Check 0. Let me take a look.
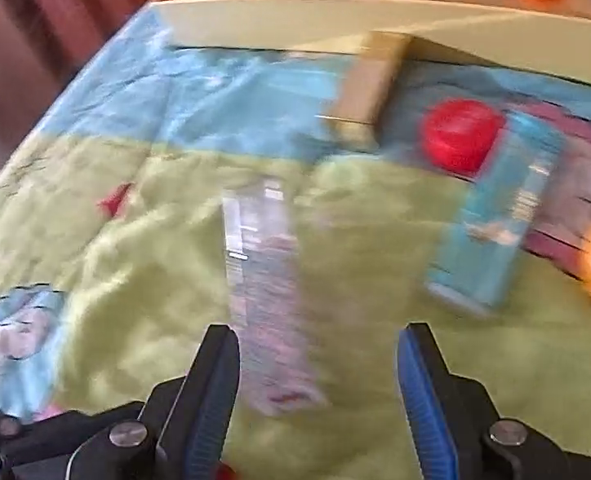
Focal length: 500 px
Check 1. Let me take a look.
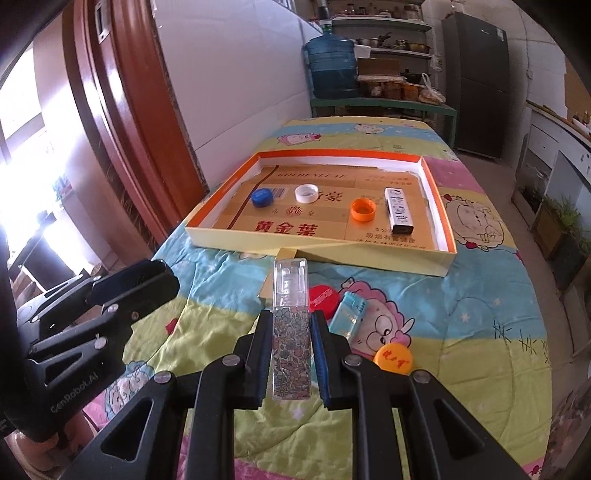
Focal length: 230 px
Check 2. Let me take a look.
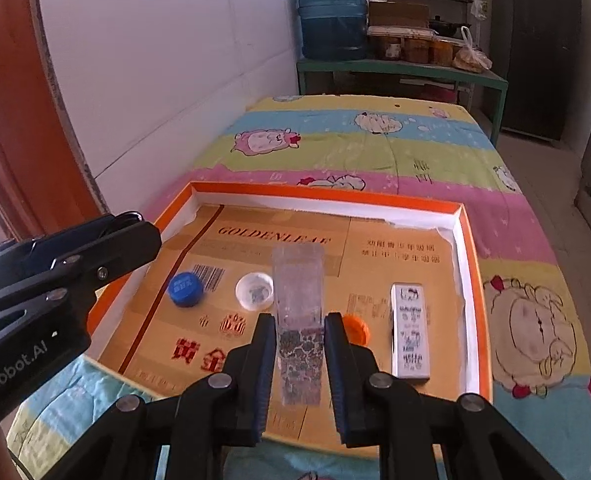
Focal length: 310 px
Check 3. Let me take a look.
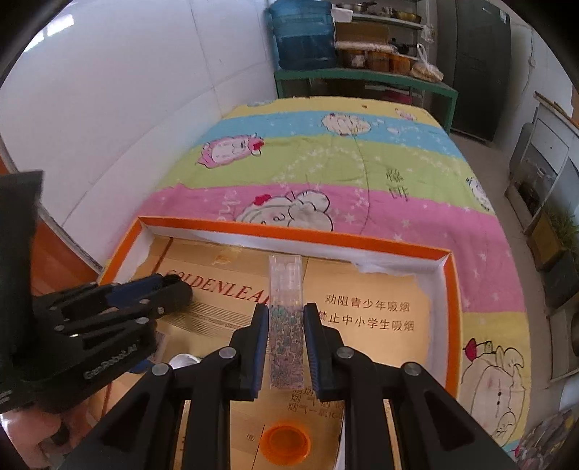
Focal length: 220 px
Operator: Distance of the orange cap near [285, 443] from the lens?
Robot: The orange cap near [285, 443] sits about 102 mm away.
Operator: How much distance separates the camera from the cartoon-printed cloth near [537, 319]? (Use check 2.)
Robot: I'd say 195 mm.
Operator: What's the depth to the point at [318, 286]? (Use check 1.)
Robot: It's about 197 mm away.
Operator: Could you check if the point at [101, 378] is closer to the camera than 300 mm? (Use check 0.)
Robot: yep
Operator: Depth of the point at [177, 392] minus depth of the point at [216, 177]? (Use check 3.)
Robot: My estimate is -217 mm.
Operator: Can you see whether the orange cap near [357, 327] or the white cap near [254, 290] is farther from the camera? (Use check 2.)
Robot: The white cap is further.
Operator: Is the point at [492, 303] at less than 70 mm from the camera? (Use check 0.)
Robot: nope
